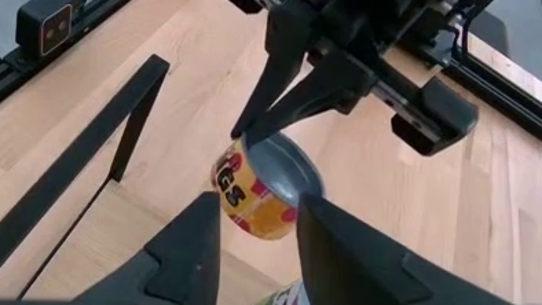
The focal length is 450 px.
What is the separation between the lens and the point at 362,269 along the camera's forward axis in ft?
0.234

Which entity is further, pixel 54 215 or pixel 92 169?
pixel 92 169

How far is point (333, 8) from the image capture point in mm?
257

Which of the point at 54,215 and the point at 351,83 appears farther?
the point at 54,215

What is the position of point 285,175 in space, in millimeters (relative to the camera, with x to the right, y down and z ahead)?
(8, 14, 284)

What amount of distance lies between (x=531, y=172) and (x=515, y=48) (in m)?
2.874

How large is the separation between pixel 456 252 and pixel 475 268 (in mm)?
27

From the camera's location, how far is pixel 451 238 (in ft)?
1.789

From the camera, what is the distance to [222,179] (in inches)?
11.05

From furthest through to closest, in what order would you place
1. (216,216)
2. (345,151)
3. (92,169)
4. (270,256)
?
1. (345,151)
2. (270,256)
3. (92,169)
4. (216,216)

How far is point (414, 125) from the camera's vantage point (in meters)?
0.287

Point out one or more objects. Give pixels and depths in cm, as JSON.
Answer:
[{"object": "small yellow-labelled can", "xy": [259, 191], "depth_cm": 26.6}]

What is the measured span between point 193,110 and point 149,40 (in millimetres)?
104

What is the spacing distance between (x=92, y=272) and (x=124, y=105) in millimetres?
134

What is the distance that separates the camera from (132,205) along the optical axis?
323mm

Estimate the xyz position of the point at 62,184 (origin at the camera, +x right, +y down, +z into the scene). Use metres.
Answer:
(-0.084, 0.013, 0.172)

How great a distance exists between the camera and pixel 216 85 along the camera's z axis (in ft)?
1.646

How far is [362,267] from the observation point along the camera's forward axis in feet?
0.234
